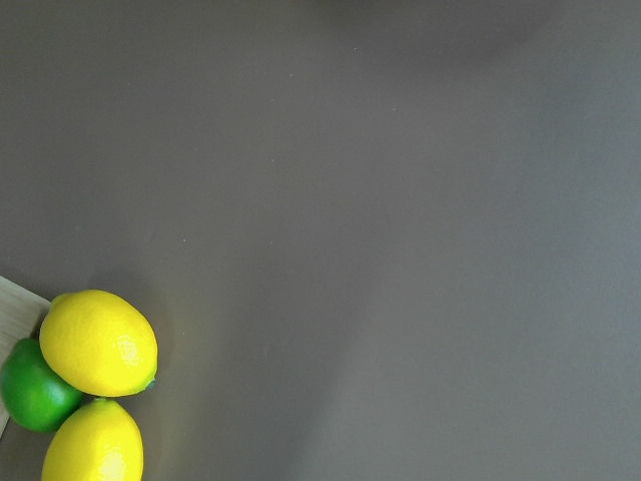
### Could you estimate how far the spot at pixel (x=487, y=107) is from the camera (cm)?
Somewhere near 34.5 cm.

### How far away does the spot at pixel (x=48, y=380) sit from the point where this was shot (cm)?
32.5 cm or so.

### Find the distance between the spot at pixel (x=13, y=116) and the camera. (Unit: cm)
Roughly 39.3 cm from the viewpoint.

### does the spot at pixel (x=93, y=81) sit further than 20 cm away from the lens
yes

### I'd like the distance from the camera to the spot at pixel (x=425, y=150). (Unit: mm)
That's 349 mm.

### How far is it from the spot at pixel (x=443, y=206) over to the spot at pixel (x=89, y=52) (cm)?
Around 31.8 cm.

